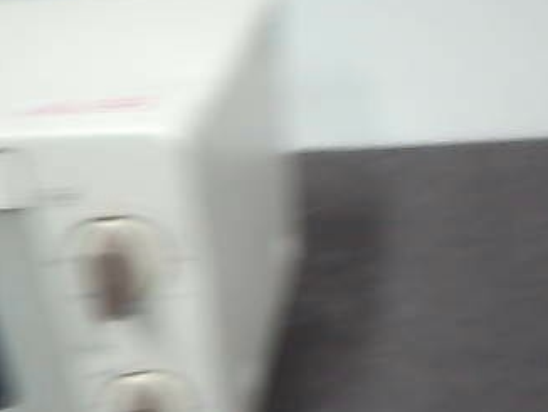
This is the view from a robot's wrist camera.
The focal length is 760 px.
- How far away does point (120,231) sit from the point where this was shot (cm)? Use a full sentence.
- From the viewpoint of this photo, point (120,231) is 27.7cm away.
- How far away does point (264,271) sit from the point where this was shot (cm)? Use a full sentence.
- From the viewpoint of this photo, point (264,271) is 39.4cm away.
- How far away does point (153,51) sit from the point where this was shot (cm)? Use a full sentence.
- From the viewpoint of this photo, point (153,51) is 34.4cm away.
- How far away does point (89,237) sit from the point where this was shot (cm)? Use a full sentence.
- From the viewpoint of this photo, point (89,237) is 28.2cm away.
